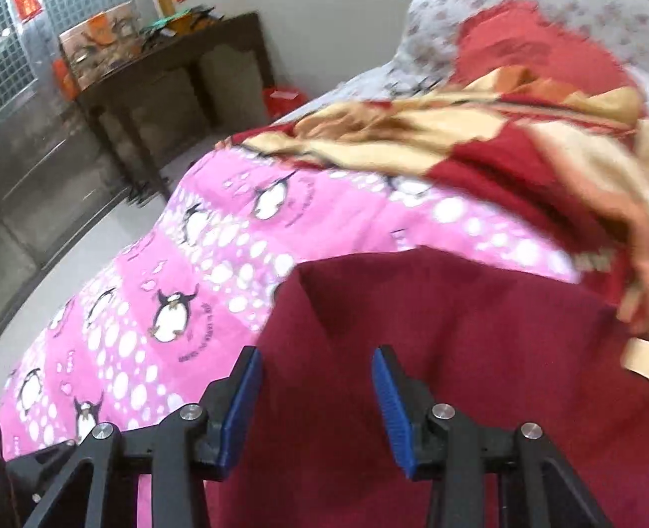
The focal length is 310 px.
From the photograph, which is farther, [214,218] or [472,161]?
[214,218]

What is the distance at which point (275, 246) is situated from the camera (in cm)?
23.0

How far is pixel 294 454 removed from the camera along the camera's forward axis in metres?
0.113

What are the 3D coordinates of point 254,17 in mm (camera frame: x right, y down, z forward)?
(-346, -1263, 1163)

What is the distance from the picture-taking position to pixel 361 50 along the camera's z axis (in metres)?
1.038

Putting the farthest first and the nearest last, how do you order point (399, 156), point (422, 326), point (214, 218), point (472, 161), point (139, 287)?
point (214, 218)
point (139, 287)
point (399, 156)
point (472, 161)
point (422, 326)

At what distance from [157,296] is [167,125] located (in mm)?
2186

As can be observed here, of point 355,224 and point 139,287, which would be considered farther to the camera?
point 139,287

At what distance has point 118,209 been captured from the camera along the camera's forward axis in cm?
165.4

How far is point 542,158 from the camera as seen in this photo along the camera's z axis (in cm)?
18.2

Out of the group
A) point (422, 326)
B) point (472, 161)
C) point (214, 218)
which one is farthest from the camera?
point (214, 218)

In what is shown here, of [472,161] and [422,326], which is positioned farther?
[472,161]

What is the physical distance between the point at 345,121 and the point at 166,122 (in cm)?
209.5

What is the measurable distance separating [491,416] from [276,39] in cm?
168.9

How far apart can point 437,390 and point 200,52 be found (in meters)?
1.592

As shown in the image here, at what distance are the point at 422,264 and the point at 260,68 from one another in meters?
1.682

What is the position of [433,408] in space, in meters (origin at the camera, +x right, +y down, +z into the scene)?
(0.030, 0.039, 0.073)

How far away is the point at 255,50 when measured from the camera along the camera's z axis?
51.41 inches

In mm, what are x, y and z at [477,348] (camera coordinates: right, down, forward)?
(74, 40, 131)

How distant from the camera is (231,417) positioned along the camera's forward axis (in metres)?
0.073

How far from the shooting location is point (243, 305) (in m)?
0.224

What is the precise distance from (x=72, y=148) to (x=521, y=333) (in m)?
2.288

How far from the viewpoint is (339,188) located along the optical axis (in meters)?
0.232
